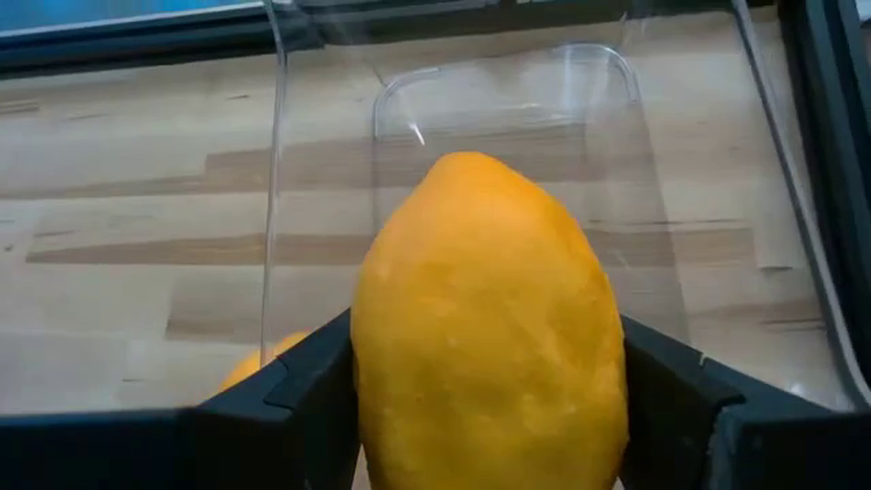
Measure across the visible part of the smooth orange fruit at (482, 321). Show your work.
True span ≈ 4.9 cm
Opposite edges: (351, 321), (621, 321)
Span in the image = 621 − 351 = 270 px
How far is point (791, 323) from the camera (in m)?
0.196
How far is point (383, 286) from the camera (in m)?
0.078
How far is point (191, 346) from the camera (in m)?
0.244
